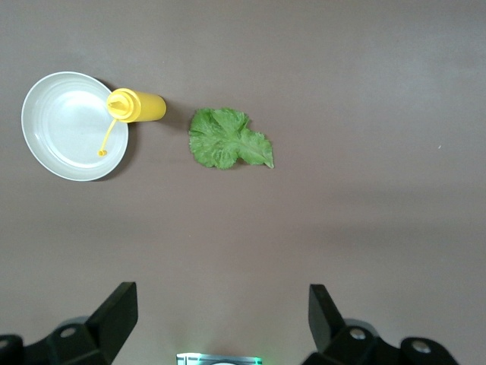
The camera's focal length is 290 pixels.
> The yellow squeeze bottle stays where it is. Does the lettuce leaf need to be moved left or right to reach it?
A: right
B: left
B
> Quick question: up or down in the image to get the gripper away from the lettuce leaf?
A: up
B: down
B
